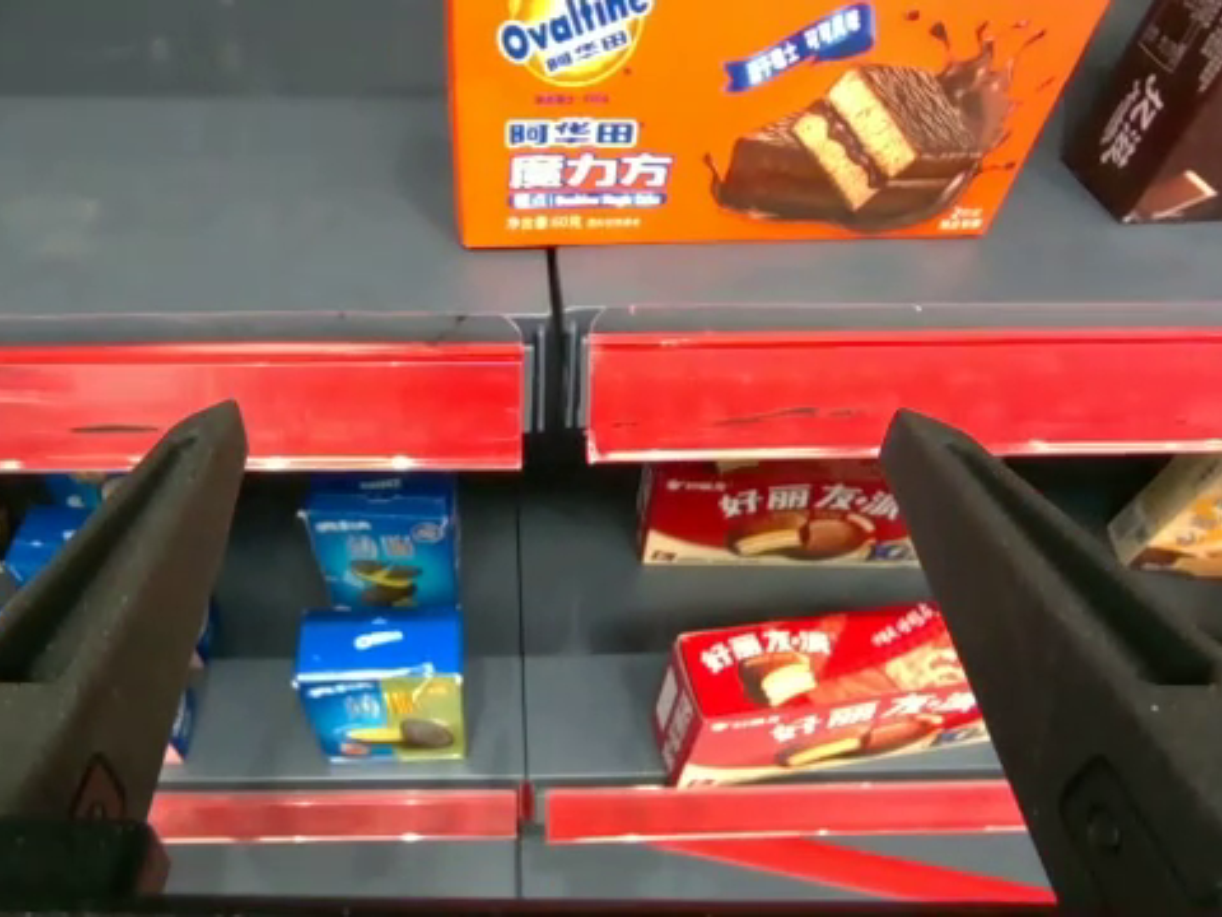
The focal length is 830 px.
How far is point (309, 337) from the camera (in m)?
0.256
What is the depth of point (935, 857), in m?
0.602
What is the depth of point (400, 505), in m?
0.549
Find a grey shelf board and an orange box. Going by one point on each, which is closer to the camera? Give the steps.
Grey shelf board: pixel (19, 205), depth ≈ 29.4 cm
Orange box: pixel (670, 118), depth ≈ 24.5 cm
Comparison: 24.5 < 29.4
Closer: orange box
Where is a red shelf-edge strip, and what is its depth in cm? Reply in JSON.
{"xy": [352, 406], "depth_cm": 26.0}
